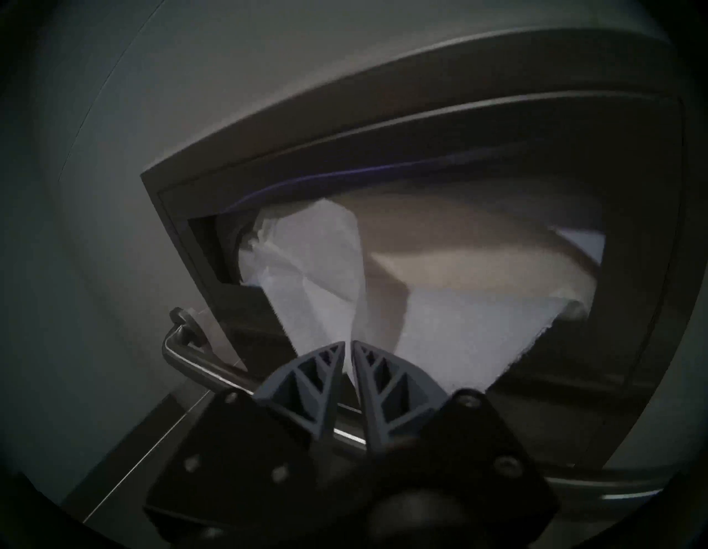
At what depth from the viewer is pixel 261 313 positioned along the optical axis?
11.35 inches

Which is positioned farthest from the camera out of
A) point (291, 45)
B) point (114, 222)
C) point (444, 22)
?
point (114, 222)

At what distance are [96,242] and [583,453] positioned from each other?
2.893 feet

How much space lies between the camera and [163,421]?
119.7 centimetres

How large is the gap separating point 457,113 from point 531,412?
0.738 feet

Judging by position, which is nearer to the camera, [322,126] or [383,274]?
[322,126]

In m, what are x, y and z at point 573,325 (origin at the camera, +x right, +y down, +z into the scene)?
(0.124, 0.029, 0.133)

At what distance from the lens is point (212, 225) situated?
26.8 centimetres

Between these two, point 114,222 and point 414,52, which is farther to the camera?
point 114,222

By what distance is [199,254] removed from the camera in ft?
0.91

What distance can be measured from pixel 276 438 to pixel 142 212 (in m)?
0.37

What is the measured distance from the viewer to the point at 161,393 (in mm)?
1203

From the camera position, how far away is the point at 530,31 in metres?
0.08

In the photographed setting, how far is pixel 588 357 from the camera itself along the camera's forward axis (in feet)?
0.45

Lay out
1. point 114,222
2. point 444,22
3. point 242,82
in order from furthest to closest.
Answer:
1. point 114,222
2. point 242,82
3. point 444,22

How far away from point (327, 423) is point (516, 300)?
0.432ft

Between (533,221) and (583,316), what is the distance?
0.06m

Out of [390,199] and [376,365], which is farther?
[390,199]

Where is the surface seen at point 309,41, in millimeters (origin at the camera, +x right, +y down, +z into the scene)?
(-21, -119, 123)

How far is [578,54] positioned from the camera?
7.2 cm

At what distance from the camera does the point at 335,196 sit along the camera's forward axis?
6.60 inches

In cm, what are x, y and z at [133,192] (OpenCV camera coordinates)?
(-27.0, -10.1, 30.0)

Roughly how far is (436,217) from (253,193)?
0.13 meters
